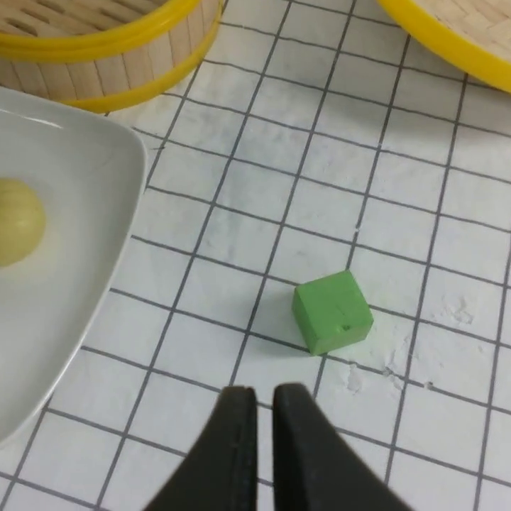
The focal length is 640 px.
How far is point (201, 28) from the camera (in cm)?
46.3
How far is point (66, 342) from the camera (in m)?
0.377
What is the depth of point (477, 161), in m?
0.449
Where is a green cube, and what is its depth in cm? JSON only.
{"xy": [330, 307], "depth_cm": 36.0}
